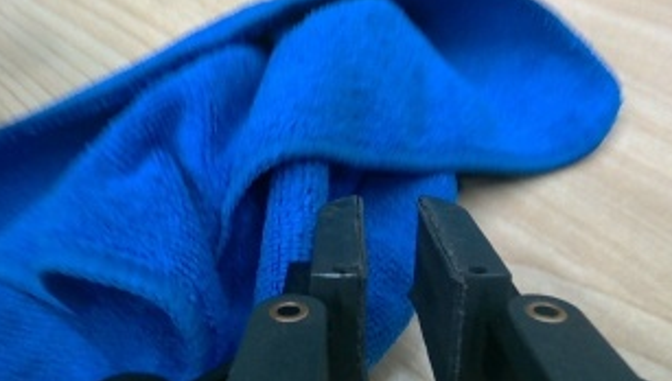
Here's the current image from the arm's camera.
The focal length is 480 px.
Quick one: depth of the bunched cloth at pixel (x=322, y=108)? The depth is 4.7 in.
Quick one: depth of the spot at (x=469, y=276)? The depth is 2.8 in.
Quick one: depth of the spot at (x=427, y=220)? The depth is 3.7 in.
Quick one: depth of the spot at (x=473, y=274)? The depth is 2.9 in.
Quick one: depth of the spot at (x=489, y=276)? The depth is 2.8 in.
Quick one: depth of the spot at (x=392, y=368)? The depth is 5.0 in.
